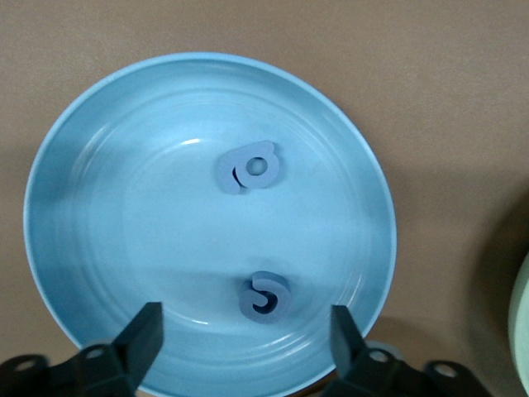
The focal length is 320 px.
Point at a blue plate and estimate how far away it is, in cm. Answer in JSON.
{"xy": [133, 223], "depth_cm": 18.7}
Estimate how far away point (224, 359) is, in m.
0.202
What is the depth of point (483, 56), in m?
0.165
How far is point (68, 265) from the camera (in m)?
0.186
